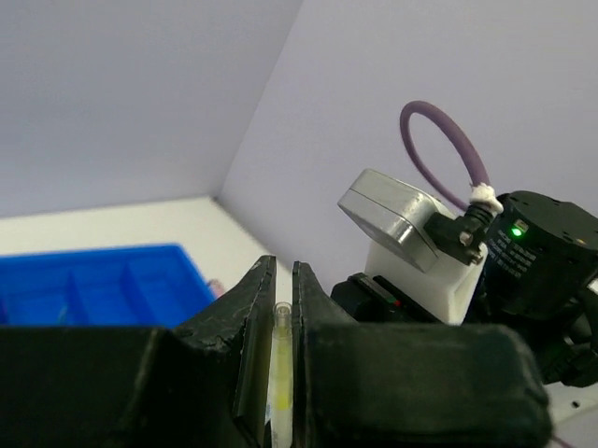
Q1. Need depth of the point at (210, 204) from the camera.
A1. approximately 960 mm

Q2. Straight-line distance, the point at (147, 34) to the point at (350, 166)?
A2. approximately 455 mm

Q3. What's the distance to the point at (147, 34) from the camera position?
A3. approximately 606 mm

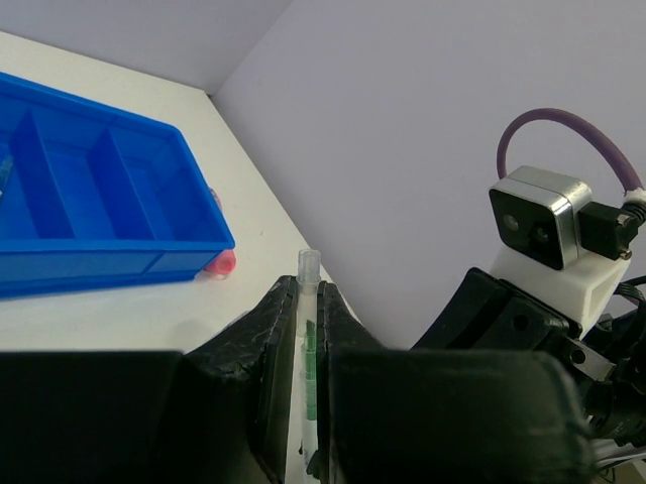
Q4. Need depth of the point at (395, 276) from the camera.
A4. approximately 782 mm

Q5. Straight-line distance, the point at (352, 80) to the point at (131, 28)?
A5. approximately 388 mm

Q6. What's the distance to the point at (31, 108) from the camera position?
A6. approximately 395 mm

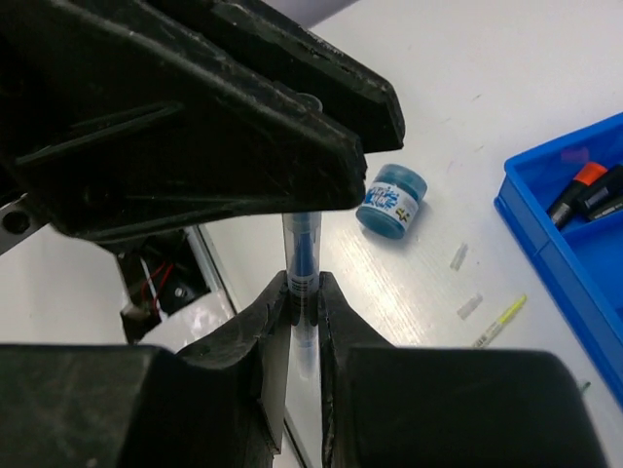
Q7. Need depth of the point at (251, 103) from the camera.
A7. approximately 68 mm

Q8. Straight-line distance, the point at (190, 333) to the point at (421, 299)?
A8. approximately 292 mm

Q9. What's the distance to the point at (421, 299) from the camera position?
A9. approximately 449 mm

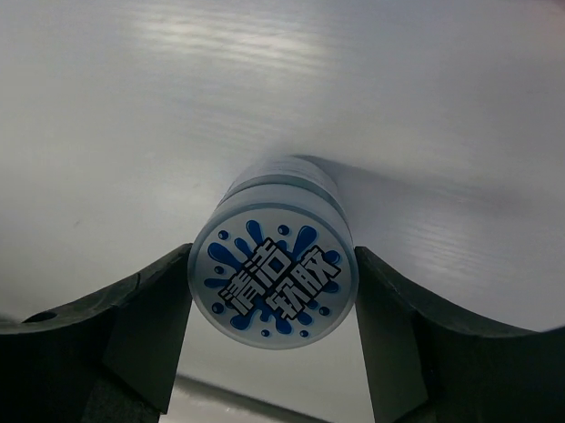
Q10. Need depth of the point at (556, 173) from the camera.
A10. approximately 172 mm

Q11. Straight-line distance, the point at (429, 246) to the point at (427, 187)?
A11. approximately 35 mm

Q12. What's the distance to the point at (453, 113) from the camera position?
A12. approximately 174 mm

